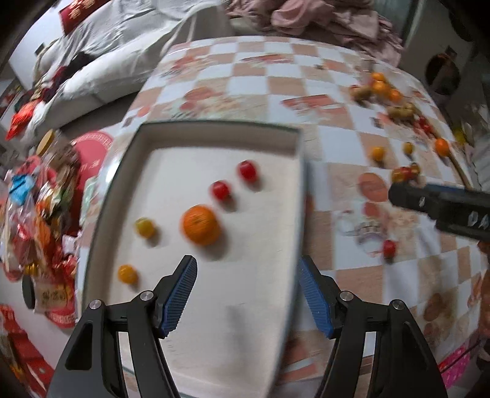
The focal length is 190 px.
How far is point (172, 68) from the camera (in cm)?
31.6
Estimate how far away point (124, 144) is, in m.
0.24
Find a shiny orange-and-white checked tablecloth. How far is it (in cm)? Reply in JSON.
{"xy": [346, 137], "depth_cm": 22.6}
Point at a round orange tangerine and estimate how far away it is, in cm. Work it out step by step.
Location: (201, 225)
Edges: (190, 207), (209, 244)
Span in the image = √((209 - 190)² + (244 - 207)²) = 42 px
Real span ≈ 3.8 cm
Depth = focal length × real span / span in the image = 190 × 3.8 / 42 = 17.2 cm
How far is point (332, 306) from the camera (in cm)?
6.8
